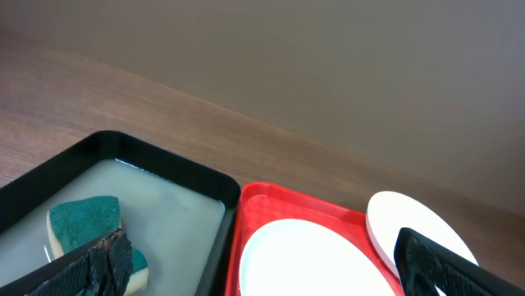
Query: Left or right of the claw is the white plate seen at 301,261?
Result: Right
Query: Tell me whether the sponge seen at 83,219 is left or right of the end effector.
Result: Left
Query: Must the end effector translate rightward to align with the tray seen at 271,202?
Result: Yes
Query: How far ahead of your fingertips is the white plate seen at 301,261, counting only the way the gripper faces? Use meters. Round it.
Result: Approximately 0.15 metres
Query: Ignoring left-right and up-down, how far ahead of the fingers along the gripper's axis is the sponge seen at 83,219? Use meters. Round it.
Result: Approximately 0.10 metres
Query: If the gripper moves 0.45 metres in the direction it points, is it still short of the tray seen at 271,202, or not?
Result: No
